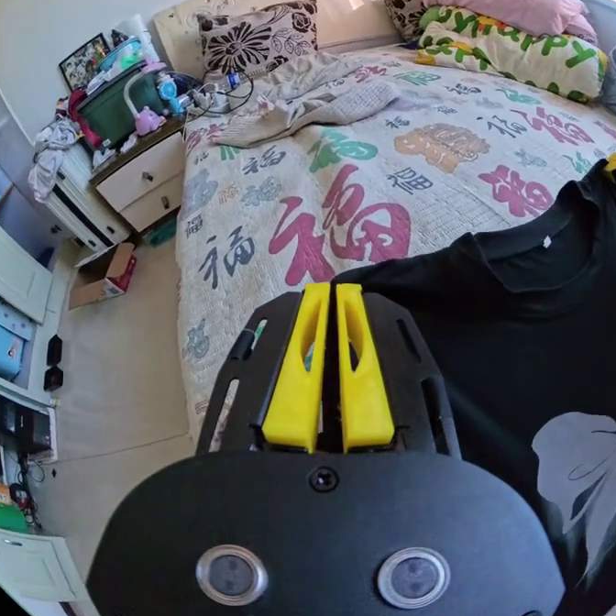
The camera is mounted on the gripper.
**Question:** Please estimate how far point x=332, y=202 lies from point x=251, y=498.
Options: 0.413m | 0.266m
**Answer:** 0.413m

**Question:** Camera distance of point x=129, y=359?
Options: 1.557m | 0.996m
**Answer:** 0.996m

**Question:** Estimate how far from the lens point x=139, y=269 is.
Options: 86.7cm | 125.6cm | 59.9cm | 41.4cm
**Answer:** 125.6cm

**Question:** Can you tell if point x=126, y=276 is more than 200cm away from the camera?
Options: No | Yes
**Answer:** No

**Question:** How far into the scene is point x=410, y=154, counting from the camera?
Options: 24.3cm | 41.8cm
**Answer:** 41.8cm

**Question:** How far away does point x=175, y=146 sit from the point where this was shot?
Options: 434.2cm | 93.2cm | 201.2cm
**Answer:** 93.2cm

